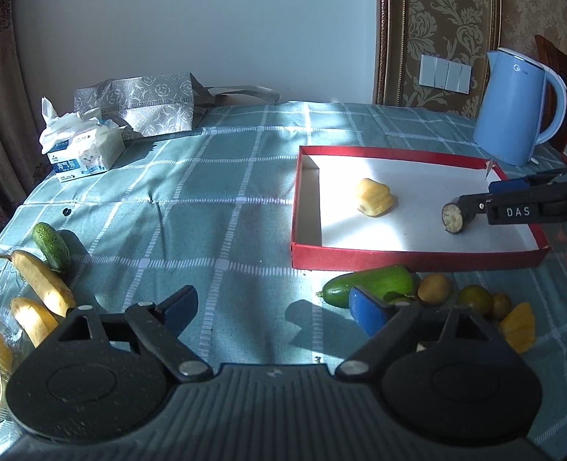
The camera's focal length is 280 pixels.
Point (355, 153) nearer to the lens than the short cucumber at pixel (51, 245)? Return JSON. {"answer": false}
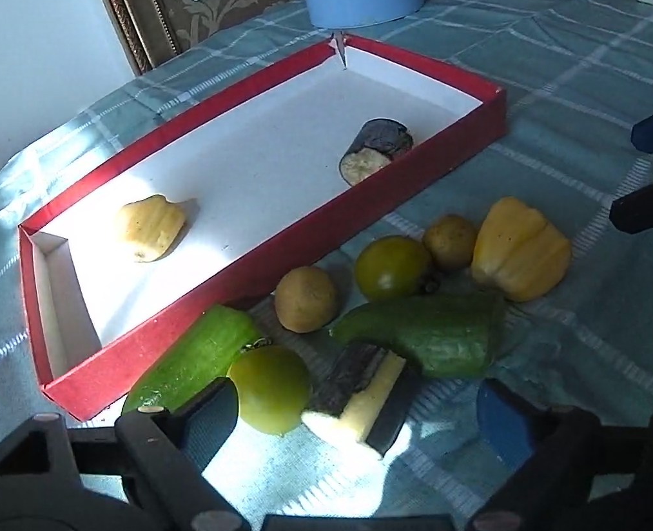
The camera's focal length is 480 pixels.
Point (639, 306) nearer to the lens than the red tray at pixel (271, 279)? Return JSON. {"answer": true}
